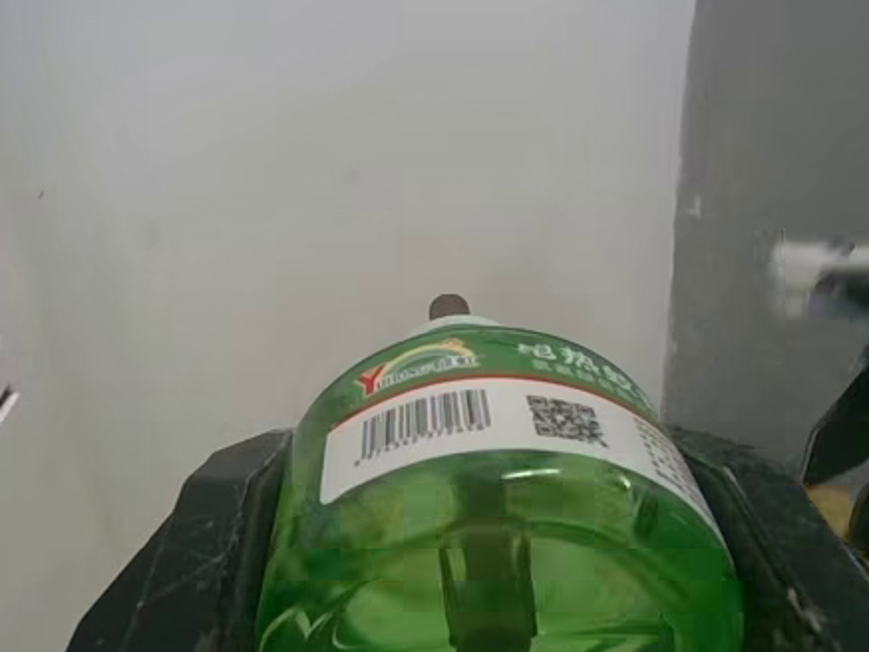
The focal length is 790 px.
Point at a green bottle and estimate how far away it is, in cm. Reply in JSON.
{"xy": [498, 609], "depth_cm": 6.8}
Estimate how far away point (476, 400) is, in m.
0.070
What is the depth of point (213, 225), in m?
0.224
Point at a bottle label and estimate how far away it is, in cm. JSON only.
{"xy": [476, 414], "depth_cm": 6.8}
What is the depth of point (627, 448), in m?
0.068
